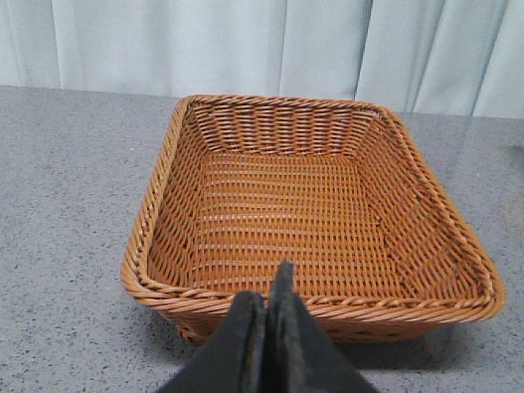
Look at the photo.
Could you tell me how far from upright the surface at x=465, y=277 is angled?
approximately 26 degrees
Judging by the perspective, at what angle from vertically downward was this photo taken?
approximately 59 degrees
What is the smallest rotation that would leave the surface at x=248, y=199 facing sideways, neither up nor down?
approximately 89 degrees
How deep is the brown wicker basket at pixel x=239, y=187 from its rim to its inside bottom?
approximately 5.8 cm
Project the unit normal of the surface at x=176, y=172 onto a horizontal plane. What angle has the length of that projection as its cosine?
approximately 21 degrees
